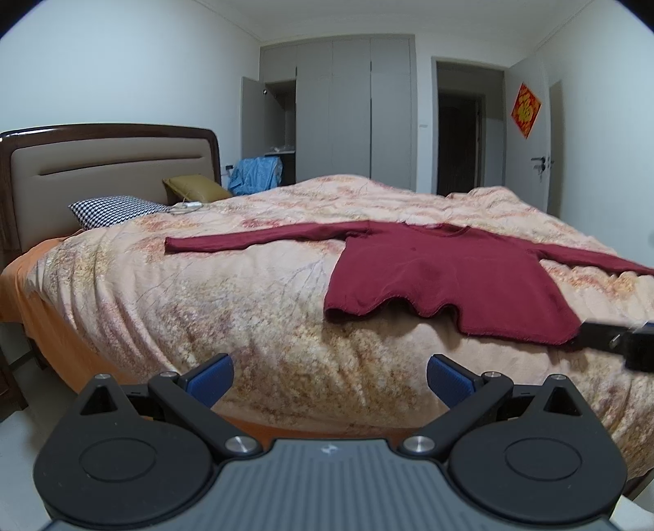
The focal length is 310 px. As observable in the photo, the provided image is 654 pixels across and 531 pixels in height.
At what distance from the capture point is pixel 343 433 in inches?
12.64

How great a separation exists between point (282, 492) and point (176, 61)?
9.020 feet

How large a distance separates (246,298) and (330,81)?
3.256 m

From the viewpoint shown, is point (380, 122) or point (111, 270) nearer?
point (111, 270)

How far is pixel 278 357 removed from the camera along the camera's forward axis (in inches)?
12.93

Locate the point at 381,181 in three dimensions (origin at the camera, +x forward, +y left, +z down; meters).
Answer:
(3.063, -0.531, -1.058)

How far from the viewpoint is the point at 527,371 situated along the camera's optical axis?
0.848 feet

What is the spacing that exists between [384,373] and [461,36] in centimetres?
361.0

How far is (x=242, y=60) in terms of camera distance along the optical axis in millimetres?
2530

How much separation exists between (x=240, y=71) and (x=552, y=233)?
3.227 metres

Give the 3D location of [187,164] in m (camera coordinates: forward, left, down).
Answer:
(1.889, 1.029, -0.838)

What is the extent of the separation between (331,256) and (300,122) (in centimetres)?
306.2

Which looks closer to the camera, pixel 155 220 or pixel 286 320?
pixel 286 320

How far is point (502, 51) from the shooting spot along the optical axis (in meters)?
2.163

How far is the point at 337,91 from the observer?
2.814m

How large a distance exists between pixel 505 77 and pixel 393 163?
5.500 ft

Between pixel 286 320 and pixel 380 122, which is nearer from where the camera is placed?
pixel 286 320

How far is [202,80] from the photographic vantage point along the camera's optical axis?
207.3 cm

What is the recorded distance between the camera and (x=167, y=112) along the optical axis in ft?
5.935

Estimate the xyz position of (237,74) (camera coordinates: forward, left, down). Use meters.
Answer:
(2.528, 0.986, -2.164)

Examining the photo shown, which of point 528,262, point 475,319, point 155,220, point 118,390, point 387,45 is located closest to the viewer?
point 118,390

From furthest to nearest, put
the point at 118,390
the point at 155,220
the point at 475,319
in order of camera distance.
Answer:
the point at 155,220, the point at 475,319, the point at 118,390

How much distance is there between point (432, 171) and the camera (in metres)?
2.932
